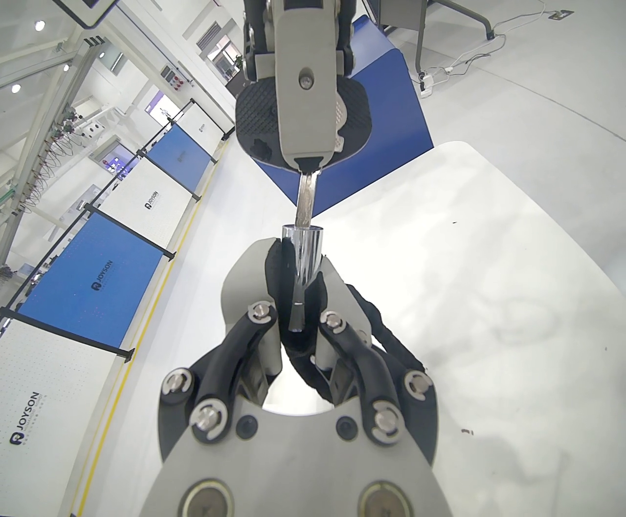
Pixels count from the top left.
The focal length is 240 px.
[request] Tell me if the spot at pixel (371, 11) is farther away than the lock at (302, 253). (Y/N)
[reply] Y.
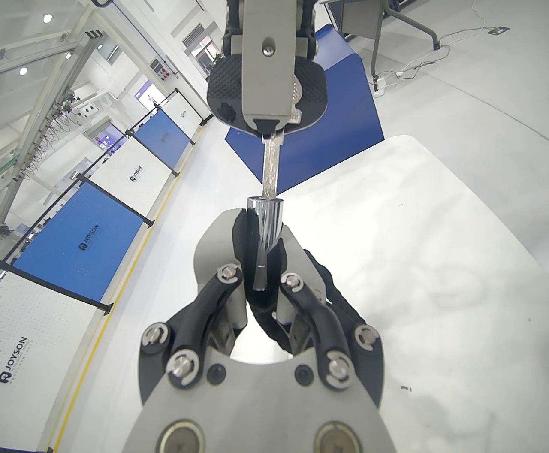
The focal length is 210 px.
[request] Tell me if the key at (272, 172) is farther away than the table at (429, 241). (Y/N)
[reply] N.
